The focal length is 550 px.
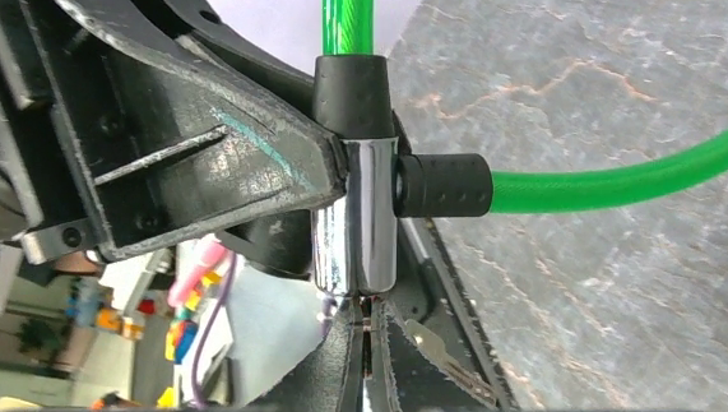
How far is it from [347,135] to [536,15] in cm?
38.5

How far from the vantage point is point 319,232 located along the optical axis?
13.9cm

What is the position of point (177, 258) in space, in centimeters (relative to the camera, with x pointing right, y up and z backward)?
(-39.6, -11.2, -117.6)

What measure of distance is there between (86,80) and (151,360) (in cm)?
447.4

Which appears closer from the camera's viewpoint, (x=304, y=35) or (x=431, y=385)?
(x=431, y=385)

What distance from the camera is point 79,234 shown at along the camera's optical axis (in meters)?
0.164

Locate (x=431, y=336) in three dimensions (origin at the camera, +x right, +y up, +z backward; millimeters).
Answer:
(53, -102, -425)

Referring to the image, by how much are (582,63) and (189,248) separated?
888mm

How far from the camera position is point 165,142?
6.28 inches

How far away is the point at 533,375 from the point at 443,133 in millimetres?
248

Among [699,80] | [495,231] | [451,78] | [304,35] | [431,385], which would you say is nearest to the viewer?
[431,385]

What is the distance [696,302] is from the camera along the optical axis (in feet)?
0.900

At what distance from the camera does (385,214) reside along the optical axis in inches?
5.33

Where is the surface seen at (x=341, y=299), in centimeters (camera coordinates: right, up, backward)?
(-0.6, -2.3, -13.7)

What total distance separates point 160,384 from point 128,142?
408.1 cm

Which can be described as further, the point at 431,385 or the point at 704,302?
the point at 704,302

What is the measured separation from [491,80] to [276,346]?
39.0 centimetres

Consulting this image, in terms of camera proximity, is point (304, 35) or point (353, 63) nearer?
point (353, 63)

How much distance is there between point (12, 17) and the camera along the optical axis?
0.157 meters

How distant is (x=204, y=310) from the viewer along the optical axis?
0.865 meters

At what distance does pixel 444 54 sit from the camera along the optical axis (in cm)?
55.7

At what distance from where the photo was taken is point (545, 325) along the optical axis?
1.136ft

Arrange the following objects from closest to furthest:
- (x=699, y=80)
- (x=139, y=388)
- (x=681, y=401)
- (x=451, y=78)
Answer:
(x=681, y=401)
(x=699, y=80)
(x=451, y=78)
(x=139, y=388)
